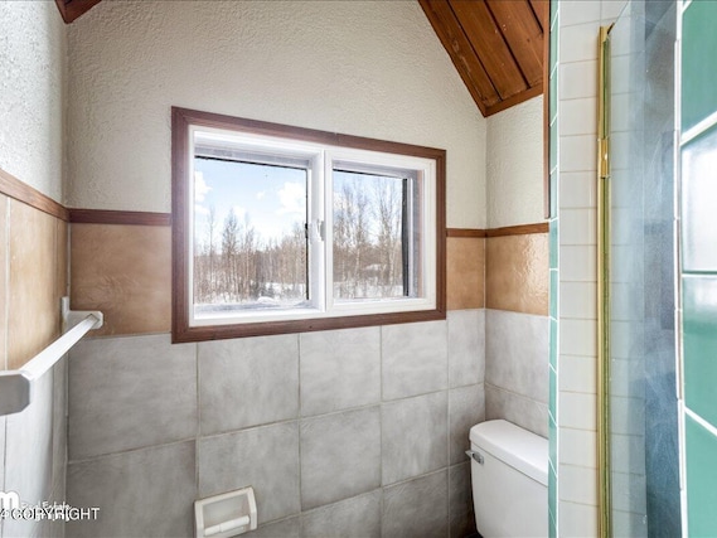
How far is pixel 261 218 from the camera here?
5.08 ft

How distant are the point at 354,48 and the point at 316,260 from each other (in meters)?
0.88

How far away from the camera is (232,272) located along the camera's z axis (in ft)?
4.89

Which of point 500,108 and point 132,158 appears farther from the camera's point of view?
point 500,108

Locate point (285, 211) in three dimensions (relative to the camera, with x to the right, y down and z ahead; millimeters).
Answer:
(-292, -233, 1597)

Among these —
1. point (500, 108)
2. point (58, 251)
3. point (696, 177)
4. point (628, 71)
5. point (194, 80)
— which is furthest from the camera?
point (500, 108)

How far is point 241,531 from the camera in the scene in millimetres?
1324

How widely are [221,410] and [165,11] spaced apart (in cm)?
134

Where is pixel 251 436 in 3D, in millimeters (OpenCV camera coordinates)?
(-384, 602, 1433)

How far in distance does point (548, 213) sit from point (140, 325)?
1.27 metres

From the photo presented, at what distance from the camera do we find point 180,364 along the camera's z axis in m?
1.33

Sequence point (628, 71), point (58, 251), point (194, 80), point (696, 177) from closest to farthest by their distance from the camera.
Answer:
1. point (696, 177)
2. point (628, 71)
3. point (58, 251)
4. point (194, 80)

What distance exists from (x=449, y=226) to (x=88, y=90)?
1424mm

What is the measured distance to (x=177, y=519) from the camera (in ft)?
4.34

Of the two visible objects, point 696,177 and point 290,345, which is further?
point 290,345

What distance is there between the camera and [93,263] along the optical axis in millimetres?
1221

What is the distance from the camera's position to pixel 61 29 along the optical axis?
3.72 ft

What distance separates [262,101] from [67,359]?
3.46 feet

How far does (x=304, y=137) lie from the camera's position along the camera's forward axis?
4.97 ft

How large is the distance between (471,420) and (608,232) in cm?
131

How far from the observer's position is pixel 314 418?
154 cm

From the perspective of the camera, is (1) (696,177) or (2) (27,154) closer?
(1) (696,177)

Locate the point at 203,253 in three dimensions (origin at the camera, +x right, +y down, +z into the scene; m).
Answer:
(-0.56, -0.05, 1.44)
